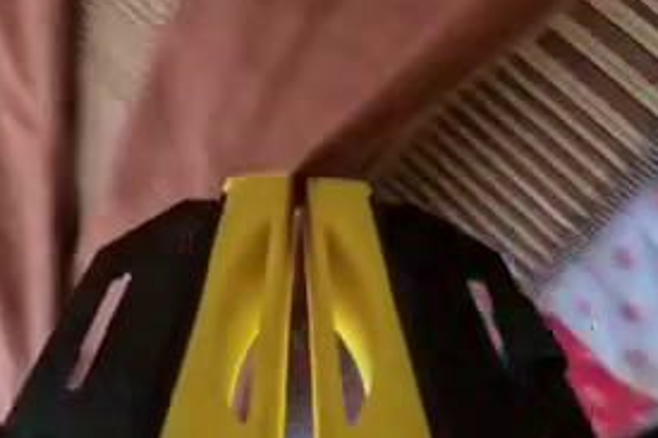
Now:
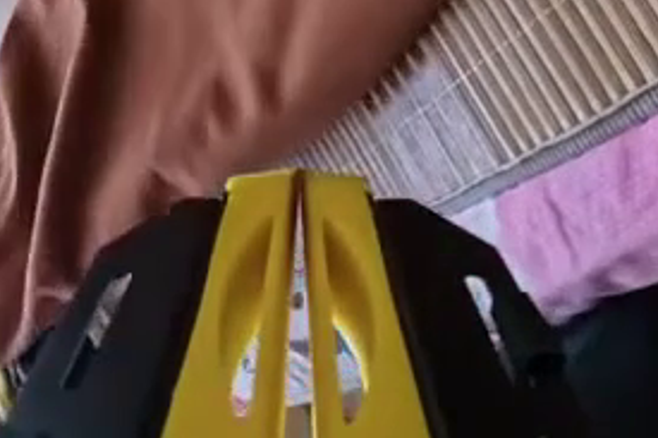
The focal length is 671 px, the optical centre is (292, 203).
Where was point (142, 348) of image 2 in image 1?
on the gripper
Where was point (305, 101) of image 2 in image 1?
hidden
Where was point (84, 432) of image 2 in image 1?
on the gripper
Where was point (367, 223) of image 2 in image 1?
on the gripper
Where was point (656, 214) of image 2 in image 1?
out of view
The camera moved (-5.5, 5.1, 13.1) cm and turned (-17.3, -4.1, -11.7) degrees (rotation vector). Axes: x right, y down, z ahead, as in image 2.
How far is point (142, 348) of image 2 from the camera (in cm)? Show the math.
In image 1: it moves with the camera, so can't triangulate
Depth by eye ≈ 8.3 cm
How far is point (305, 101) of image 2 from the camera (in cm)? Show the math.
In image 1: hidden, so can't triangulate
Depth by eye ≈ 29.7 cm
